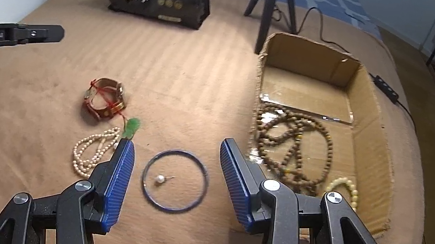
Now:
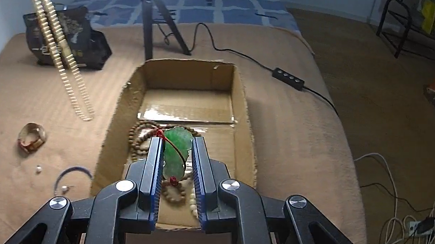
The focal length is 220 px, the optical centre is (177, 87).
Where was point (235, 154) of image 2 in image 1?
[355, 158]
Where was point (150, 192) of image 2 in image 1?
on the gripper
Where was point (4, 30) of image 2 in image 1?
out of view
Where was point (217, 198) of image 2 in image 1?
on the gripper
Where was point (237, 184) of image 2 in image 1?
on the gripper
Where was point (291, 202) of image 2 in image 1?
on the gripper
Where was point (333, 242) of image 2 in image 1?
on the gripper
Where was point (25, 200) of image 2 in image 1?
hidden
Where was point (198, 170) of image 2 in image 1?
on the gripper
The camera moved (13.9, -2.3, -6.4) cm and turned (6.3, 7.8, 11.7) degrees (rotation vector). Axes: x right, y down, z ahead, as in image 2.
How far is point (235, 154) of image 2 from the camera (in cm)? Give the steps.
Same point in image 1: (355, 158)
Lens distortion: too large to triangulate
Depth by eye ≈ 29.3 cm
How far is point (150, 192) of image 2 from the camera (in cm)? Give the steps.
Same point in image 1: it moves with the camera, so can't triangulate
Depth by eye ≈ 7.5 cm
